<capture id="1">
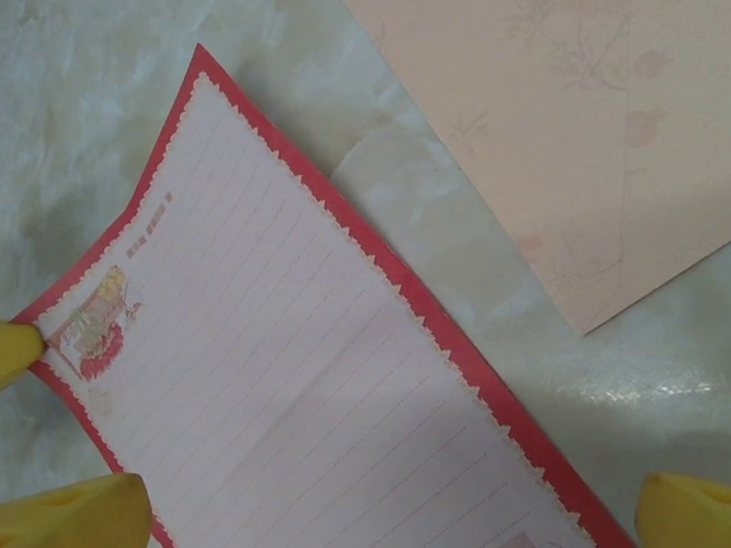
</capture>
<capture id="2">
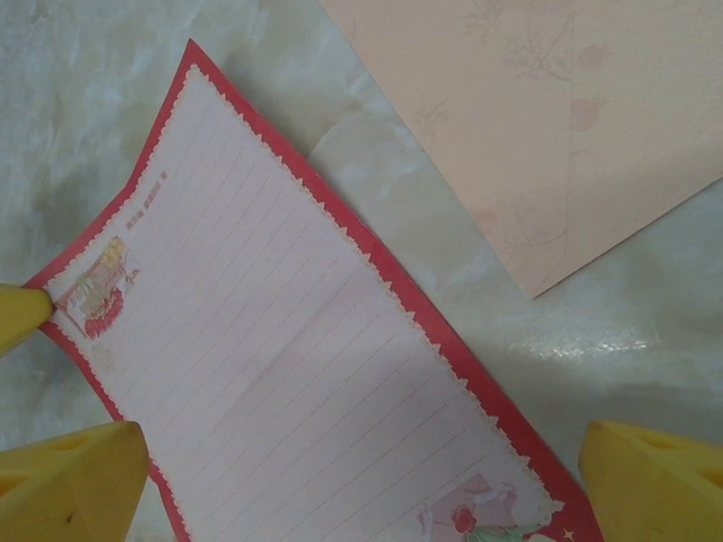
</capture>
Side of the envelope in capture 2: right.
